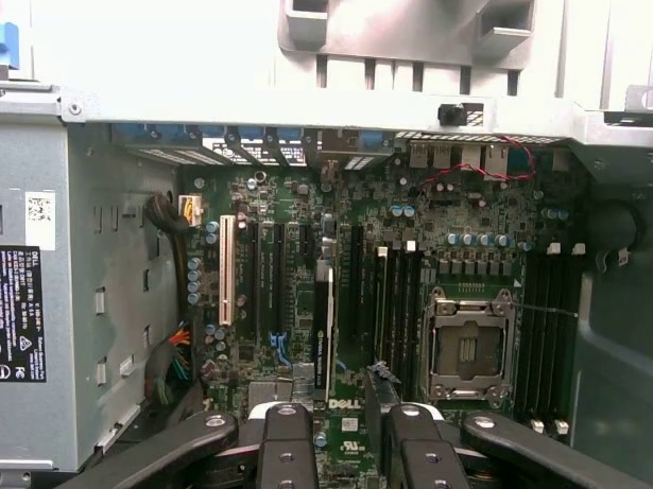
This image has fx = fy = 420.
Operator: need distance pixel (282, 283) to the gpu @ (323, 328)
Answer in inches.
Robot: approx 3.1 inches
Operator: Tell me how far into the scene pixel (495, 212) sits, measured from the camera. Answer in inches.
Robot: Around 13.3 inches.
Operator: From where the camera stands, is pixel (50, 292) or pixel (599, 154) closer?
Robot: Pixel (50, 292), it seems.
